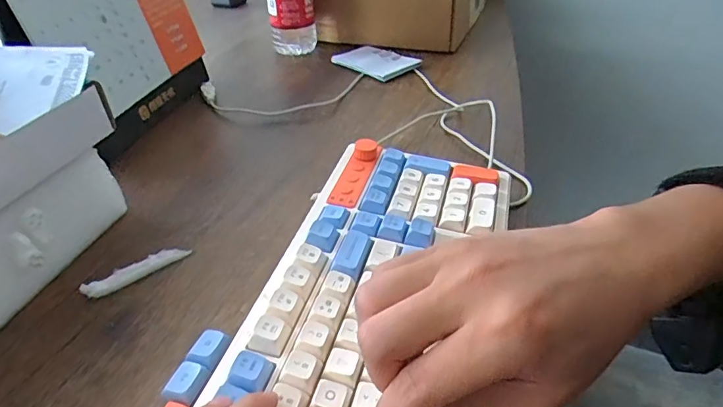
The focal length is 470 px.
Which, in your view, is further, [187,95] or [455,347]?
[187,95]

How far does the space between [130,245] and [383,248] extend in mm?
202

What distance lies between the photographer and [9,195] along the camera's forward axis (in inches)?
11.75

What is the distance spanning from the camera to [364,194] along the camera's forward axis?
34.5 cm

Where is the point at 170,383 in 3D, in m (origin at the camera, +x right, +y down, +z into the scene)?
(-0.103, 0.097, 0.256)

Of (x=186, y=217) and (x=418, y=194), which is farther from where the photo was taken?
(x=186, y=217)

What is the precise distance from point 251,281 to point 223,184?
0.423 ft

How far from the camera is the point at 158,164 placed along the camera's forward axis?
1.489 ft

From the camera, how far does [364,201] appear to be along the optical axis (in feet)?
1.108

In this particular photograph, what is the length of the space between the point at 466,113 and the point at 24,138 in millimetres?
395

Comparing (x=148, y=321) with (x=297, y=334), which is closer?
(x=297, y=334)

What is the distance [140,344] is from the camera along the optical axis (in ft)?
0.954

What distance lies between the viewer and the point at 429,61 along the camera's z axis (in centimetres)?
65.0

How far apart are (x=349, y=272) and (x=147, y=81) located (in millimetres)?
353

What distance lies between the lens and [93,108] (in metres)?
0.345

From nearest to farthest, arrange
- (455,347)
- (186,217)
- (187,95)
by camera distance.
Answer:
(455,347) → (186,217) → (187,95)

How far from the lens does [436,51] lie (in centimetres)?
67.8

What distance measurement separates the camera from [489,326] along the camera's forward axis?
0.539 feet

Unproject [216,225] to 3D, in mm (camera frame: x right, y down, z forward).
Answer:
(-116, 18, 381)

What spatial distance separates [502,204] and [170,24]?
1.405 feet

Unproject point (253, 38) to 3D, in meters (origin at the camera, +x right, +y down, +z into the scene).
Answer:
(-0.183, -0.278, 0.800)

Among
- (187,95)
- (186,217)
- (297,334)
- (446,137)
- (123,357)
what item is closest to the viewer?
(297,334)

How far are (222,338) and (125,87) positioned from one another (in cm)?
31.3
